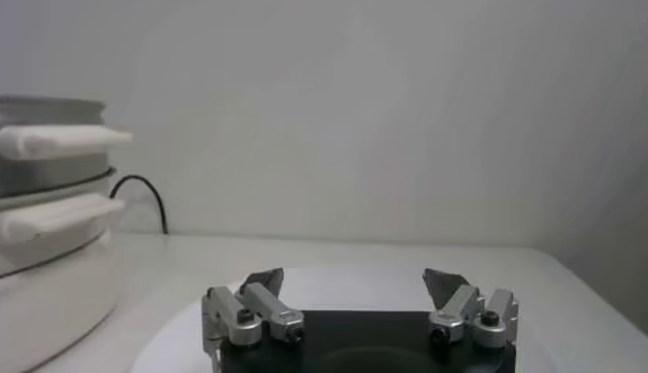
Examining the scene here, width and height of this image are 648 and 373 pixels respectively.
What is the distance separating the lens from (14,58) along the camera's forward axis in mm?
665

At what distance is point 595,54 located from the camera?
1.626 ft

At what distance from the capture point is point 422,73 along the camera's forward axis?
1.775 ft

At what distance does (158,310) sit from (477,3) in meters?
0.565

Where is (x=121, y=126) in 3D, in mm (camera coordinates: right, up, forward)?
(-350, 103, 649)

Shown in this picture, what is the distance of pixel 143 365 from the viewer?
27.1 cm

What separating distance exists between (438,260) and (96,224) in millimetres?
424

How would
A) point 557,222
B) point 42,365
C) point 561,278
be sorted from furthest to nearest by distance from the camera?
point 557,222 > point 561,278 > point 42,365

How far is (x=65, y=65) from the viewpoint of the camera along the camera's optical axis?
2.132 feet

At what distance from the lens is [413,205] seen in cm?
58.5

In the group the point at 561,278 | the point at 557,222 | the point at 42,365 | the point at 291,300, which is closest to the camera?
the point at 42,365

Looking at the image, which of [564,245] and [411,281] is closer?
[411,281]

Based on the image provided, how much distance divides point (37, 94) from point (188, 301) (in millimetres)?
522

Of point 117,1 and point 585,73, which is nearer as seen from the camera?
point 585,73

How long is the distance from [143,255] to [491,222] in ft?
1.768

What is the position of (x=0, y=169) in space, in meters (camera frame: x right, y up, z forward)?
(-0.228, 0.012, 0.267)

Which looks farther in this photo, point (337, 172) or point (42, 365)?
point (337, 172)

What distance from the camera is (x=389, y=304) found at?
0.403 m

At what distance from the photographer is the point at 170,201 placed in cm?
65.5

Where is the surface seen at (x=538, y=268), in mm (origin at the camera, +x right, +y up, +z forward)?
(293, -112, 489)

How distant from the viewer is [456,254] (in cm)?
54.7

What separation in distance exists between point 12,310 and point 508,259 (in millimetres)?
556

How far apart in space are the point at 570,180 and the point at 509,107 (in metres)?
0.145
